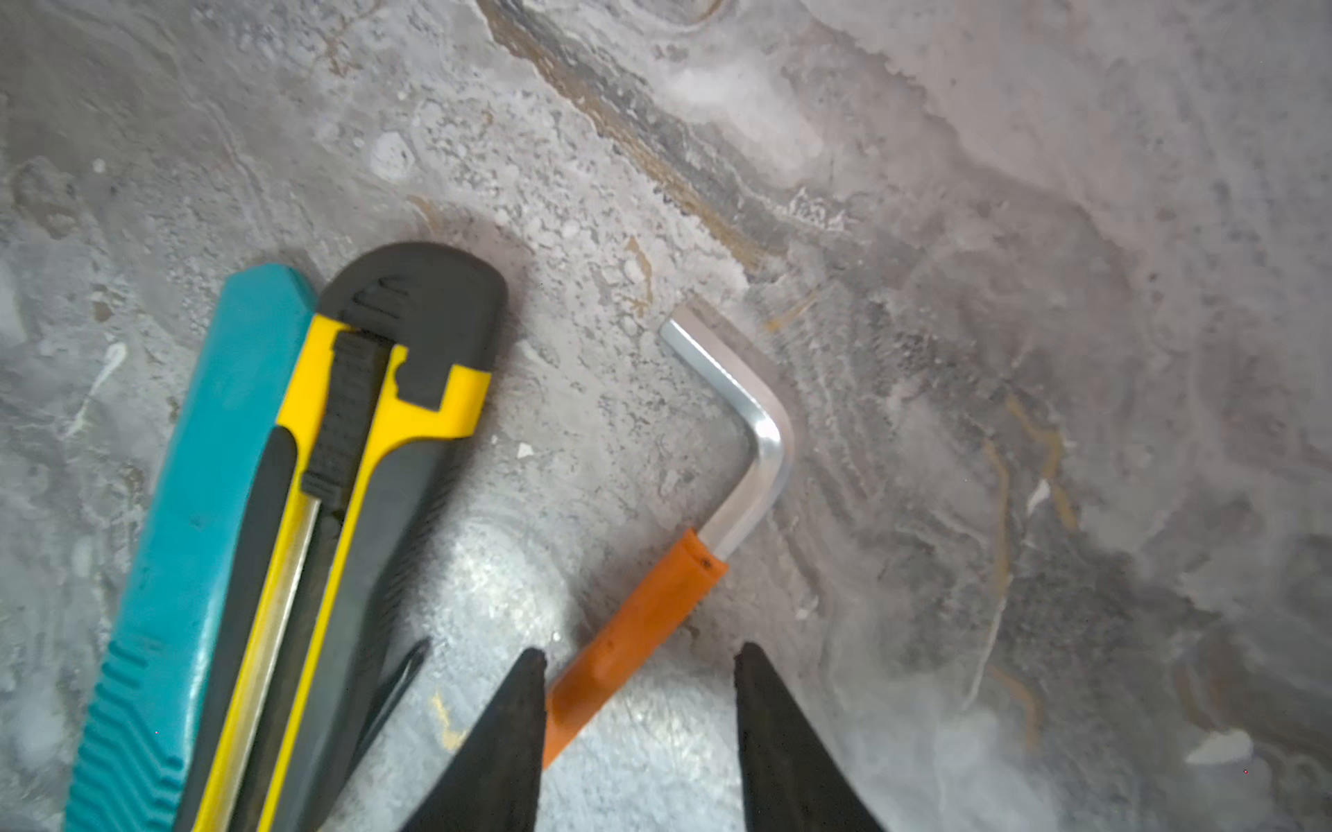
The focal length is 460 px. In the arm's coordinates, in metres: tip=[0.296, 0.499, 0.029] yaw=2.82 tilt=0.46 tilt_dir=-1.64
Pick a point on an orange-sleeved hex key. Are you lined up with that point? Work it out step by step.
Orange-sleeved hex key: at (687, 573)
Where the gripper would land: (631, 656)
Gap right in the image ~ 0.012 m
Gap up in the image ~ 0.017 m
Image right, in the arm's axes = (cos(yaw), sin(yaw)) = (cos(2.82), sin(2.82)) = (-0.949, 0.316)
Image up, in the arm's axes = (-sin(yaw), cos(yaw)) = (-0.316, -0.949)
Move = gap right * image right + gap up * image up = 0.012 * (-0.949, 0.316) + 0.017 * (-0.316, -0.949) = (-0.017, -0.012) m
New position = tip + move = (0.296, 0.499) + (-0.017, -0.012) = (0.279, 0.487) m
Length of the move = sqrt((-0.017)**2 + (-0.012)**2) = 0.021 m
Lined up (within 0.02 m)? 0.021 >= 0.02, so no
